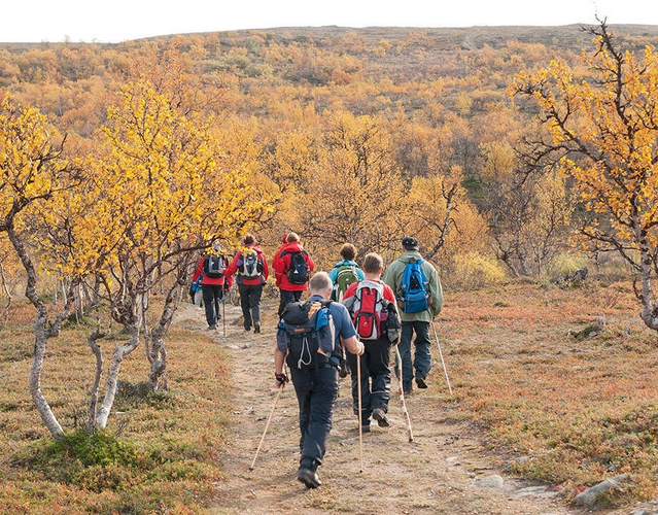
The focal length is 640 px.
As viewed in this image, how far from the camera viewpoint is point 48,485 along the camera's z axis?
24.8 feet

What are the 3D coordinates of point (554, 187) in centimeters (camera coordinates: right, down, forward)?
(1381, -426, 3941)

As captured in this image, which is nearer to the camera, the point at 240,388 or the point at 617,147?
the point at 617,147

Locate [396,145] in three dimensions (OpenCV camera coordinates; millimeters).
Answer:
(8091, -13302, 76625)

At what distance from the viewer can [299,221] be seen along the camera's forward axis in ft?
97.3

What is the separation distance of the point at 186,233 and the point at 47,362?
330 inches

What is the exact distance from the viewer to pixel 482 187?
66812 millimetres

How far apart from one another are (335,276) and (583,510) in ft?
22.6

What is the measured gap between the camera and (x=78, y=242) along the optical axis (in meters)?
8.74

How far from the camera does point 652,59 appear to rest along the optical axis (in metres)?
9.86

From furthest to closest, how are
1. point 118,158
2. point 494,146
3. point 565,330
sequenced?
1. point 494,146
2. point 565,330
3. point 118,158

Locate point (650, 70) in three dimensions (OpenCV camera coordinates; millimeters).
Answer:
(5078, -2954, 10172)

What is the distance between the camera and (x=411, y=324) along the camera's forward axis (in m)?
11.9

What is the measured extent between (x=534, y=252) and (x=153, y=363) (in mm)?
32678

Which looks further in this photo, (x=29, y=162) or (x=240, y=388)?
(x=240, y=388)

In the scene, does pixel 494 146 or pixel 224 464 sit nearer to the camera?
pixel 224 464

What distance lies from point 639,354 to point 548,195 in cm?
2599

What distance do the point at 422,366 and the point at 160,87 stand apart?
435 inches

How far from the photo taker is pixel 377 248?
2369 centimetres

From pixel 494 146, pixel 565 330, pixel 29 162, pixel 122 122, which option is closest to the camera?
pixel 29 162

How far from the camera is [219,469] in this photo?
853 cm

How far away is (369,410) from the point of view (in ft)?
33.3

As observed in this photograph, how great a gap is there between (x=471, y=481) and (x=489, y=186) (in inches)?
2460
